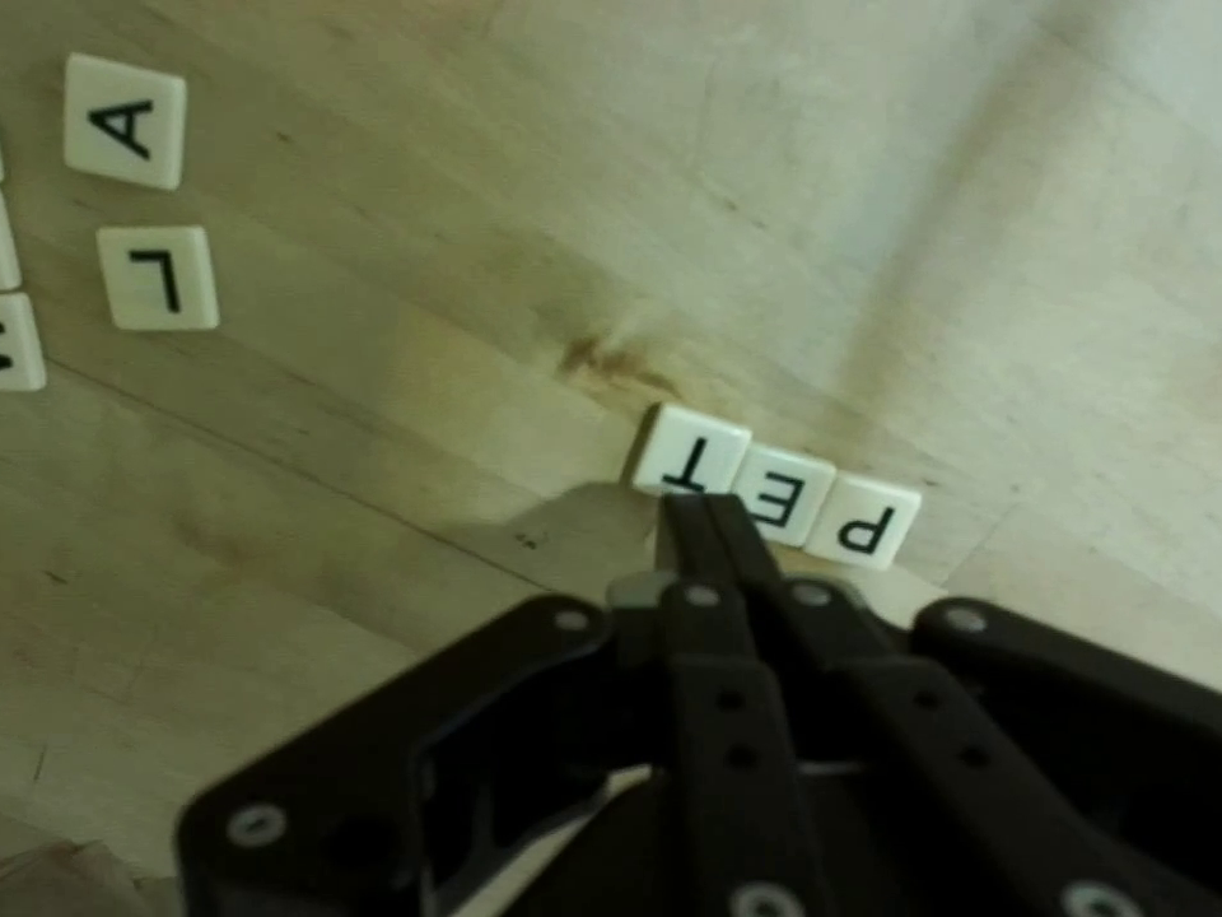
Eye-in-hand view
Relative to the camera, the block at (121, 99) sits at a depth of 16 centimetres.
Edge to edge, the block at (121, 99) spans 2 centimetres.
